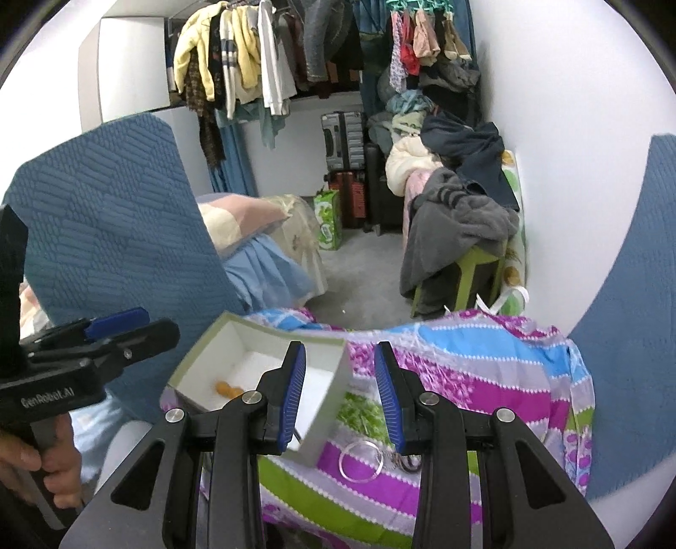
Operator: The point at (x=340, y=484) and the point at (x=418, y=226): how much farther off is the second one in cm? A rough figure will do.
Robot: The point at (x=418, y=226) sits 60 cm further back.
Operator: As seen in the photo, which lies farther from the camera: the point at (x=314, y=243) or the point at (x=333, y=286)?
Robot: The point at (x=333, y=286), by depth.
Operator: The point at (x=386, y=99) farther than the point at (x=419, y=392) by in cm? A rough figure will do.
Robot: The gap is 131 cm.
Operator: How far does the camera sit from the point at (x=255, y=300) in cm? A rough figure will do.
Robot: That's 61 cm.
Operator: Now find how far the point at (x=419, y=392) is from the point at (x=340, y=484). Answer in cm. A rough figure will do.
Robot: About 31 cm.
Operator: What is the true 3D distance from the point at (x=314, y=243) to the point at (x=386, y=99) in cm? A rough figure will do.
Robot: Roughly 122 cm.
